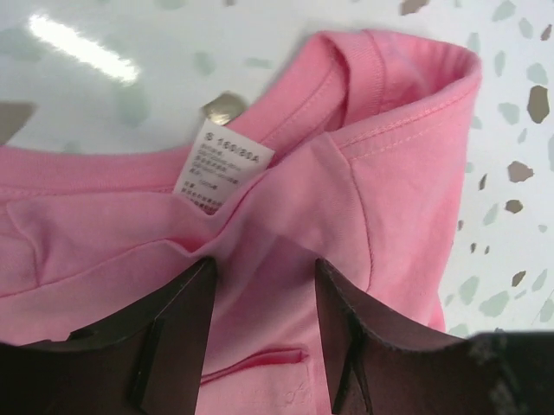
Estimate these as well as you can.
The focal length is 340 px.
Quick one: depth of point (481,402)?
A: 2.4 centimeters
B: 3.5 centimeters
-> B
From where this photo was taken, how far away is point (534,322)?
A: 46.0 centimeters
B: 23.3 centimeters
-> B
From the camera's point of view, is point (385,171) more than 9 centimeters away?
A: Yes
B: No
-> A
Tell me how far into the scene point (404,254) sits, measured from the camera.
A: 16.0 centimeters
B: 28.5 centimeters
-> A
